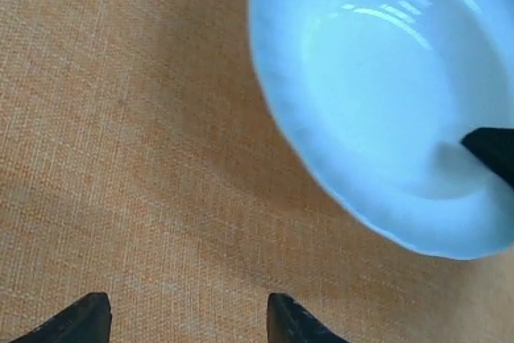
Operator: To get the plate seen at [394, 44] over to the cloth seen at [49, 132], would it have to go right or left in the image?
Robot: left
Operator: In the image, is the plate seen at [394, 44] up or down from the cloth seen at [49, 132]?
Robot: up
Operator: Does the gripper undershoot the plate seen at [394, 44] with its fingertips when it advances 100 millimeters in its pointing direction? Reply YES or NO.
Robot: YES
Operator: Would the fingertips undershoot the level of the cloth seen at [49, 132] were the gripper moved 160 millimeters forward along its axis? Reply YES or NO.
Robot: NO
